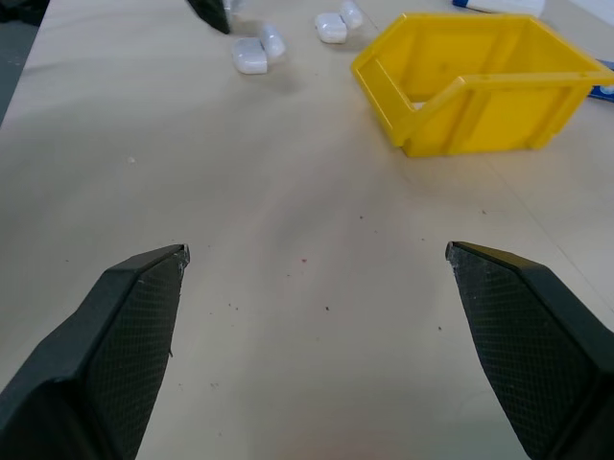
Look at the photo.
Operator: Tell me the distance between the camera and pixel (x=297, y=165). Round it. Write numbers in words.
Robot: Twelve inches.
Operator: Tell me the distance between the camera and pixel (x=247, y=203). Round it. Write numbers in words.
Robot: Eleven inches.
Operator: Tell me the distance between the camera and pixel (x=523, y=141). Round it. Write numbers in words.
Robot: Thirteen inches.
Operator: Tell me the distance between the camera and pixel (x=372, y=104). Round it. Write numbers in words.
Robot: Thirteen inches.
Operator: Tell me the distance between the camera and pixel (x=497, y=177). Round it. Write numbers in words.
Robot: Twelve inches.
Operator: Tell me the distance between the camera and pixel (x=272, y=57). Round it. Write numbers in words.
Robot: Fifteen inches.
Operator: Quick one: depth of pixel (x=327, y=69)? Round it. Write numbers in words.
Robot: Sixteen inches.
Operator: How far is pixel (x=327, y=69) to pixel (x=297, y=165)? Round it. Write numbers in words.
Robot: Six inches.
